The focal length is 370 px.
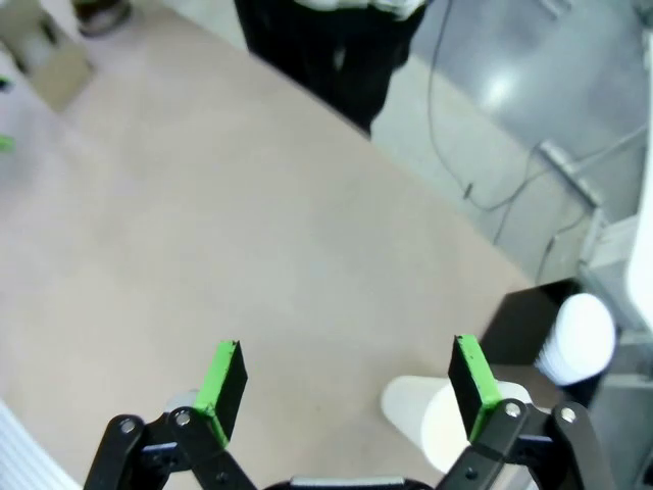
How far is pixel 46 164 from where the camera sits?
15.83 inches

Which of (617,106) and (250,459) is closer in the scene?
(250,459)

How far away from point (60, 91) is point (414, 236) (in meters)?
0.540

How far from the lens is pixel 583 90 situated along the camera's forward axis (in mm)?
1863

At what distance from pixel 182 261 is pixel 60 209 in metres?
0.192

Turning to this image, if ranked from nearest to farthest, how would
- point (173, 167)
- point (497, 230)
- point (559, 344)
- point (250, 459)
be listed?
point (559, 344) < point (250, 459) < point (173, 167) < point (497, 230)

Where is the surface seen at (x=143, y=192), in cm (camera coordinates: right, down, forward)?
(-22.7, -7.4, 41.9)

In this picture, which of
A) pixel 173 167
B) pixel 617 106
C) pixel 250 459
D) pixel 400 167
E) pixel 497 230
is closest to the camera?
pixel 250 459

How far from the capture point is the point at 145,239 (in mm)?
409

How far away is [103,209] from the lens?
406 mm

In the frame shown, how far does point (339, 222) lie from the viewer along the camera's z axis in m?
0.449

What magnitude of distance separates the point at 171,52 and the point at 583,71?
265.4 cm

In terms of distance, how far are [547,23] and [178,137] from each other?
2.776 m

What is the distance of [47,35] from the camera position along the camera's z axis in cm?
39.1

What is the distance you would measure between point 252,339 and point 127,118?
1.109 feet

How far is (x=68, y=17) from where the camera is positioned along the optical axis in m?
0.450

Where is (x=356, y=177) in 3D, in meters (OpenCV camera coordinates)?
(0.038, -0.095, 0.465)

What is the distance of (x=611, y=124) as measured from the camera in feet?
6.094

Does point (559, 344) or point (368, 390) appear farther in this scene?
point (368, 390)

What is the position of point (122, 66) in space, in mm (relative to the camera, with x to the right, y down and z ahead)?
(-304, -276, 446)

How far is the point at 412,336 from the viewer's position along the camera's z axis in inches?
17.16

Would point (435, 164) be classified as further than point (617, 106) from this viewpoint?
No

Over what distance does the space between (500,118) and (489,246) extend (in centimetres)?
151.7
